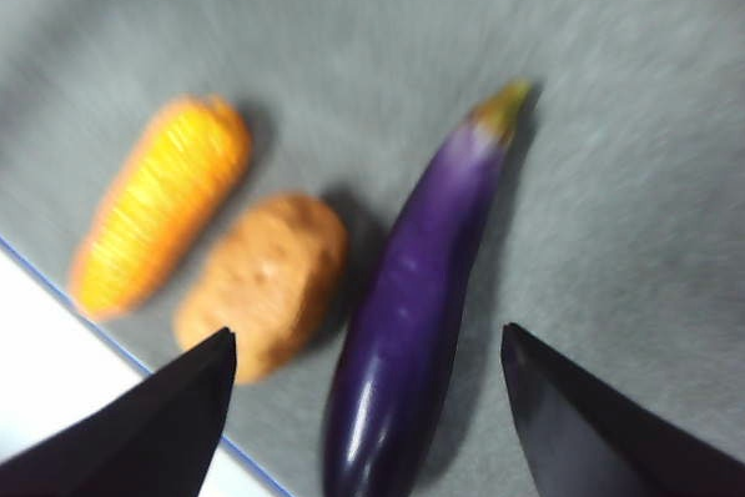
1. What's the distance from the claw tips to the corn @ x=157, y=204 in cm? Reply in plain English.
About 20.1cm straight-line.
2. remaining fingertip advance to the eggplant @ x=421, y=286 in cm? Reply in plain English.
Approx. 9.7cm.
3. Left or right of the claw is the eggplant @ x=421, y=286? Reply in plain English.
I'm going with right.
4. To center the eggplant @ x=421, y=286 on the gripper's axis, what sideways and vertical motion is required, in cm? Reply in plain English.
It's 2.1cm right and 3.9cm down in the gripper's frame.
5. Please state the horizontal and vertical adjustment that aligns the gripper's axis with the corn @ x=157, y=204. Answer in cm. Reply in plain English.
The alignment correction needed for the corn @ x=157, y=204 in the gripper's own frame is 10.8cm left and 3.0cm down.
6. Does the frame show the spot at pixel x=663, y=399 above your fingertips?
No.
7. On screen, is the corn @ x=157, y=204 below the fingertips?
No.
